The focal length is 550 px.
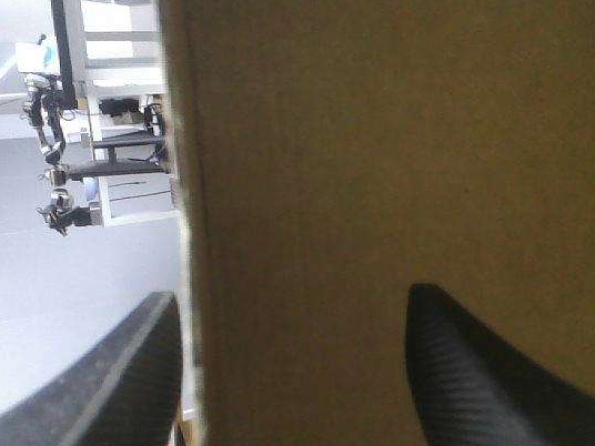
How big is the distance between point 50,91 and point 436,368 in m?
2.626

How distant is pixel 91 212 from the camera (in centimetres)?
273.3

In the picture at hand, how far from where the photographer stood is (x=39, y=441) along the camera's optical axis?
0.221ft

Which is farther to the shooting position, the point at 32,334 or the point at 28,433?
the point at 32,334

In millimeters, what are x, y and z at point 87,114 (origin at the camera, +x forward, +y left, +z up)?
(2535, 985, 508)

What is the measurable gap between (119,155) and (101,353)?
2.687 meters

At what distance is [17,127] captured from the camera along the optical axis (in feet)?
12.642

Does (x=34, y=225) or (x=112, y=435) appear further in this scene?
(x=34, y=225)

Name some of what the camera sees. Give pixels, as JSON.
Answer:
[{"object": "upright board", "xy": [381, 144]}]

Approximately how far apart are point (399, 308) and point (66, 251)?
312.9 centimetres

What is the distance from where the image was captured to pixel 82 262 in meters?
2.953

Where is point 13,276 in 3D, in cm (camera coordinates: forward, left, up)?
(278.4, 142.4, -26.8)

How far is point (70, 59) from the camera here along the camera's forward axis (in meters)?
2.220

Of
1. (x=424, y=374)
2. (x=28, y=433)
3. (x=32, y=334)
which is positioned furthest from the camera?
(x=32, y=334)

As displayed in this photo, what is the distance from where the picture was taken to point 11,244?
2.981m

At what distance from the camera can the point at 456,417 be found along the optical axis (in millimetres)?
92

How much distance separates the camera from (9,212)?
125.73 inches

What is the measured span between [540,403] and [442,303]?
0.032 meters
